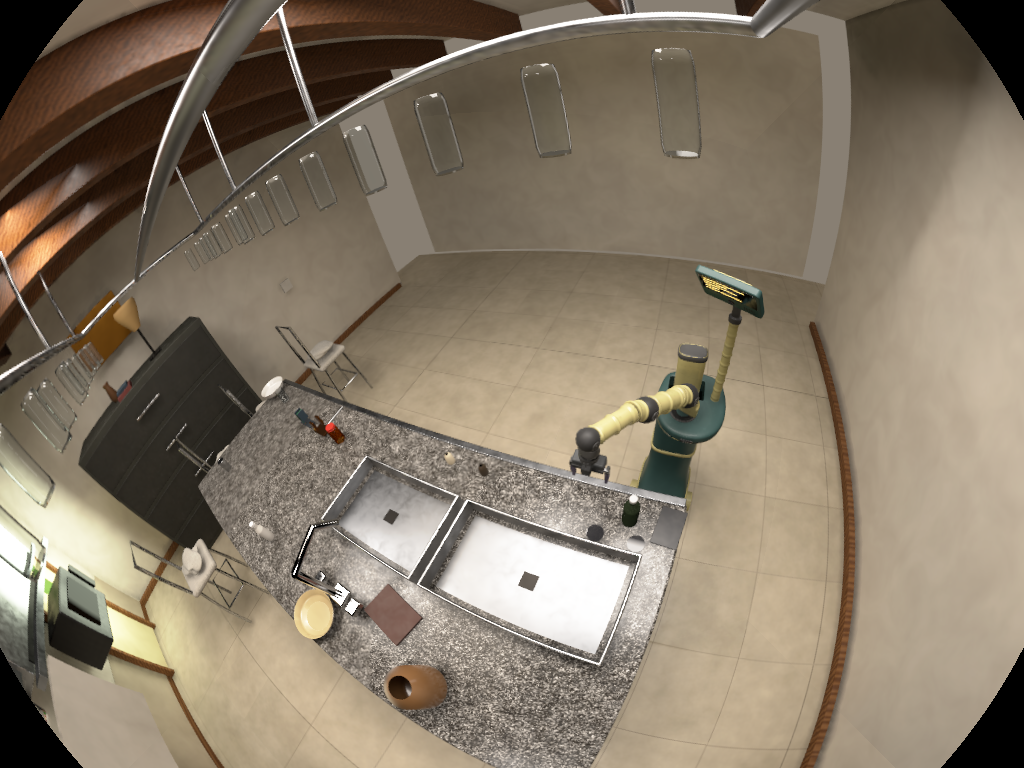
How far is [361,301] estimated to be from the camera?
524.0cm

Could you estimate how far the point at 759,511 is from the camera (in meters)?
1.965

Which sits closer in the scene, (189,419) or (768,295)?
(189,419)

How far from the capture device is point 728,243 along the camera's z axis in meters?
4.117

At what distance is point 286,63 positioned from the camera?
52.68 inches

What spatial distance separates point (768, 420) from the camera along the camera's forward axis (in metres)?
2.453

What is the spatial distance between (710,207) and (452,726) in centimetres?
571.7

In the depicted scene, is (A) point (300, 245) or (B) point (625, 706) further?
(A) point (300, 245)

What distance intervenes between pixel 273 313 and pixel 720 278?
492.4 centimetres

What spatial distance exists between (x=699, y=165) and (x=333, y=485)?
5.323 meters

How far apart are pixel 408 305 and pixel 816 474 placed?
5.610m

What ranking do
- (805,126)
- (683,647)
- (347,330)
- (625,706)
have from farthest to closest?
(347,330), (805,126), (683,647), (625,706)

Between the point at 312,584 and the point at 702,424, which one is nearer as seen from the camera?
the point at 312,584

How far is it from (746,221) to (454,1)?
4438 millimetres

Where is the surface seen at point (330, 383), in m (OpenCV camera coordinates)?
(-2.437, -0.007, 4.228)

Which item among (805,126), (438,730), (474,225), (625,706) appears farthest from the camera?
(474,225)

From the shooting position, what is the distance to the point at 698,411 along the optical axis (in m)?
1.481

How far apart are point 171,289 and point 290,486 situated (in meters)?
3.097

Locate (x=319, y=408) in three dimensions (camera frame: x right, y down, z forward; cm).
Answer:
(-146.2, 18.6, 235.6)

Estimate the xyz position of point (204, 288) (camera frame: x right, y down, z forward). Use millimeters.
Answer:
(-3694, -1147, 2899)

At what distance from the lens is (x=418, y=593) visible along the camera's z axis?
1.287 metres

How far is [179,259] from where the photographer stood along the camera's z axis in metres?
2.501

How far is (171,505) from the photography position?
219.0 cm
